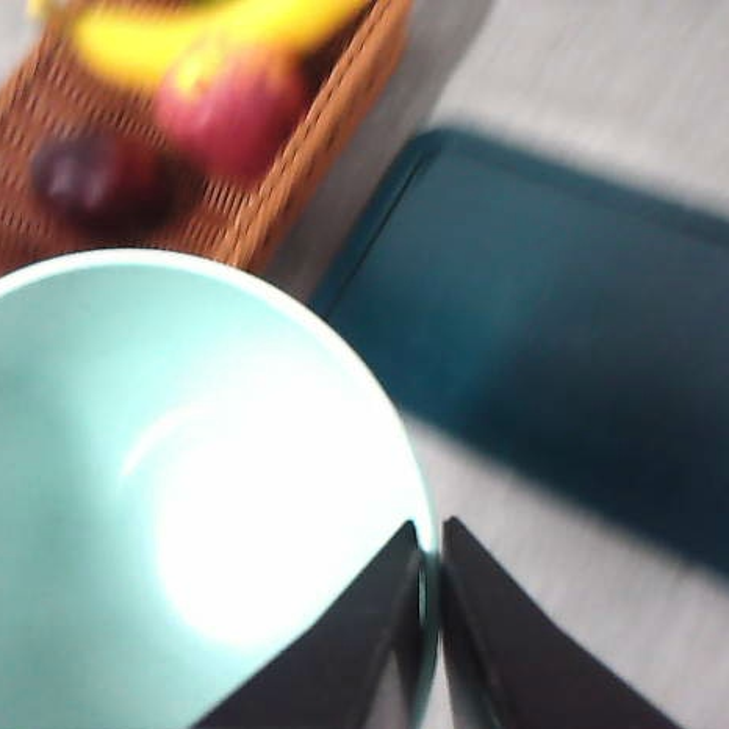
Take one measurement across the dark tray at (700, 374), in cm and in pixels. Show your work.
Actual size ~ 14.8 cm
Edge pixels: (554, 487), (677, 206)
Size in the image = sqrt((677 - 554)**2 + (487 - 206)**2) = 307 px
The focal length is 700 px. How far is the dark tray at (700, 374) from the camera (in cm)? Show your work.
Depth = focal length * actual size / size in the image = 700 * 14.8 / 307 = 33.7 cm
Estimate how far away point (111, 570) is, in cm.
17.2
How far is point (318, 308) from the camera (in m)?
0.362
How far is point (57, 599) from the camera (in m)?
0.166
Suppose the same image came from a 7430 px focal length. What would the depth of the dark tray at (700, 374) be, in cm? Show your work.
Depth = focal length * actual size / size in the image = 7430 * 14.8 / 307 = 358.2 cm
